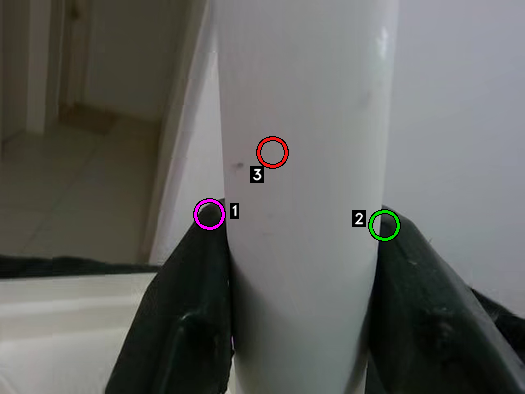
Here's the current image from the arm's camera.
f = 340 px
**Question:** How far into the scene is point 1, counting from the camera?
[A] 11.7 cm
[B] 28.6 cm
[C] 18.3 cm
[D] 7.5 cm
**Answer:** [D] 7.5 cm

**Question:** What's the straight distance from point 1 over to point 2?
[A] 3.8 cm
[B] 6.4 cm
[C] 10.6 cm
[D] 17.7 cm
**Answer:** [A] 3.8 cm

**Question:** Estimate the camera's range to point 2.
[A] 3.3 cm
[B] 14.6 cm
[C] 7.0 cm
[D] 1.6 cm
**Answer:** [C] 7.0 cm

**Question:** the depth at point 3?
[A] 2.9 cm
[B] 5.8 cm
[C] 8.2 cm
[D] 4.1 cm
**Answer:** [B] 5.8 cm

